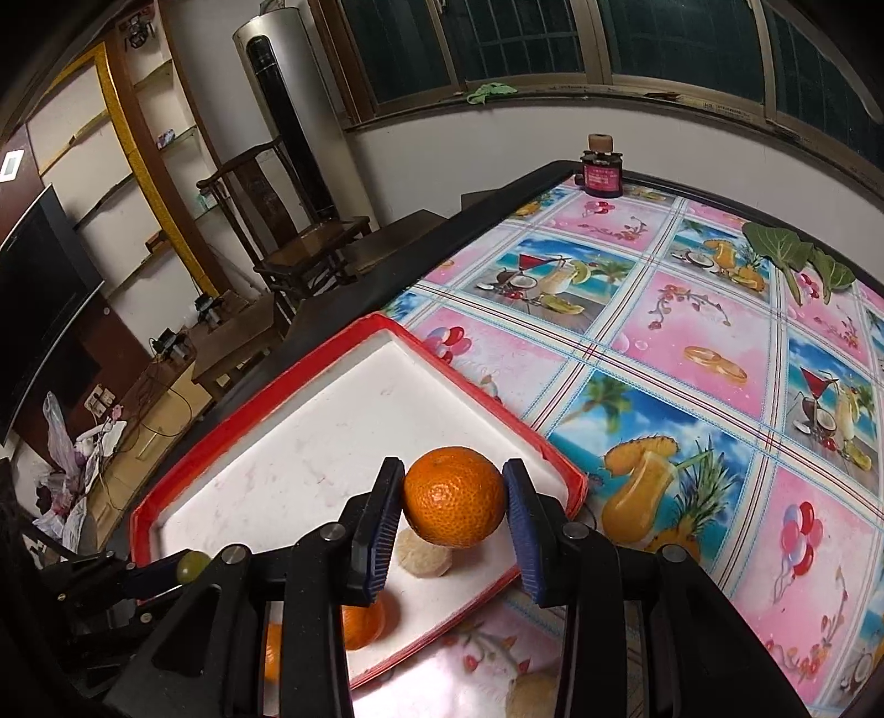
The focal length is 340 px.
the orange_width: 33 millimeters
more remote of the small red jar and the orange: the small red jar
